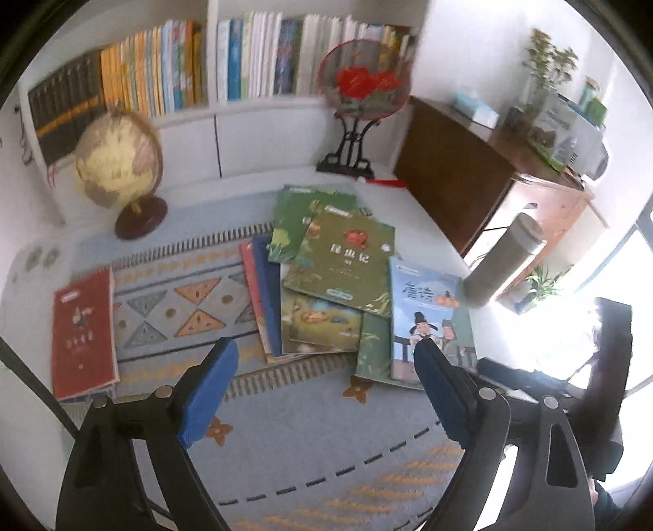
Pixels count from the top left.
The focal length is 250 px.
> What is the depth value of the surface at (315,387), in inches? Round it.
12 in
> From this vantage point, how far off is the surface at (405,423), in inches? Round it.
11 in
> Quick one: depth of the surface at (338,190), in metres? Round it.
0.58 m
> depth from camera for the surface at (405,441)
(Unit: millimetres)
274 mm
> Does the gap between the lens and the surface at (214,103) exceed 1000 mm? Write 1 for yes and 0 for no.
0
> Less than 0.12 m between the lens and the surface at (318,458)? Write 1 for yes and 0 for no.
0
